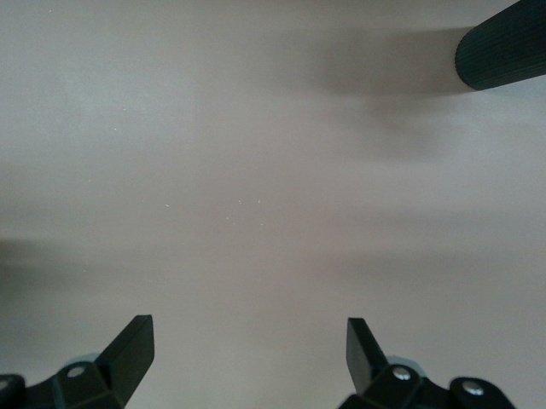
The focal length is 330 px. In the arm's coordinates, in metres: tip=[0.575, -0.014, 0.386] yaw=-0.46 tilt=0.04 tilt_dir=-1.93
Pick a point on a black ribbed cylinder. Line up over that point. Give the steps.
Black ribbed cylinder: pixel (503, 51)
Spot straight below the gripper: (265, 205)
Error right in the picture ≈ 0.290 m
Error up in the picture ≈ 0.205 m
Picture right, in the arm's axes = (cos(yaw), sin(yaw)) = (cos(-0.46), sin(-0.46)) = (0.896, -0.444)
Picture up, in the arm's axes = (-sin(yaw), cos(yaw)) = (0.444, 0.896)
Move = error right × picture right + error up × picture up = 0.290 × (0.896, -0.444) + 0.205 × (0.444, 0.896) = (0.351, 0.055) m
Goal = tip + move = (0.575, -0.014) + (0.351, 0.055) = (0.926, 0.041) m
Distance to move = √(0.351² + 0.055²) = 0.355 m
Lined up already (within 0.02 m)? 0.355 ≥ 0.02, so no
